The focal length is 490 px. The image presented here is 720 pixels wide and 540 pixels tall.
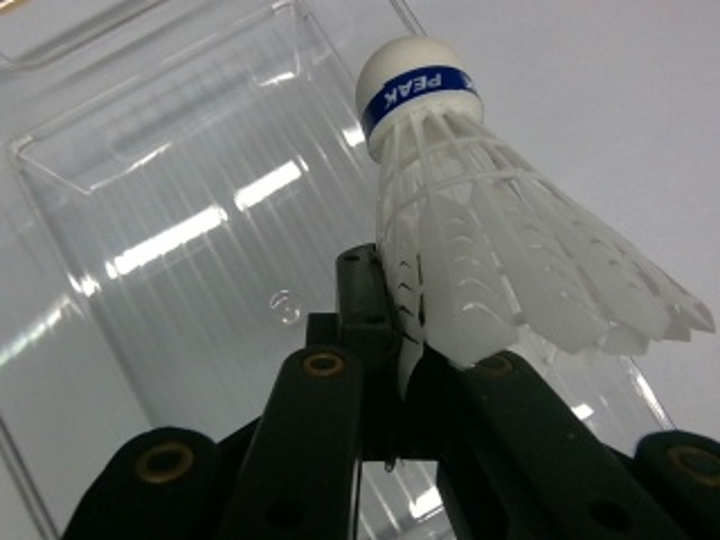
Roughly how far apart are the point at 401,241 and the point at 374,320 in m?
0.01

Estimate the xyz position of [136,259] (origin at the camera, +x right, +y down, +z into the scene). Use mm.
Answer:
(-98, -4, 208)

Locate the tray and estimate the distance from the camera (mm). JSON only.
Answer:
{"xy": [136, 226], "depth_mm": 210}

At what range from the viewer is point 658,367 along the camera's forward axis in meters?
0.21

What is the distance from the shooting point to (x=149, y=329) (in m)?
0.20

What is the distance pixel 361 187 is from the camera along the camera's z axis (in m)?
0.22

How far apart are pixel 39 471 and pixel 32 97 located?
166mm

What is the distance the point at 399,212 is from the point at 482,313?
0.02 m

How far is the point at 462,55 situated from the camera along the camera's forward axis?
225mm

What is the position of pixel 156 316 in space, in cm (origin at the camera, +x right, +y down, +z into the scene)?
(-8.8, 2.0, 20.6)

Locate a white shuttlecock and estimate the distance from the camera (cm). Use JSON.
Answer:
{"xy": [484, 237], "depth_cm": 7.6}

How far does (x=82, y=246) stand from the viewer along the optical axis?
20.8 cm

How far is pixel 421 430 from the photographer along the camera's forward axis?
0.08m

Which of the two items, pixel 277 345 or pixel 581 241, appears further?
pixel 277 345

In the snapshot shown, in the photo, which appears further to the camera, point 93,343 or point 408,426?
point 93,343

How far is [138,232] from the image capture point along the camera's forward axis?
21.0 cm

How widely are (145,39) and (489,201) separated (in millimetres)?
209

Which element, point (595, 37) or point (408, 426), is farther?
point (595, 37)

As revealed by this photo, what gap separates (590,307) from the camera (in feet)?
0.22
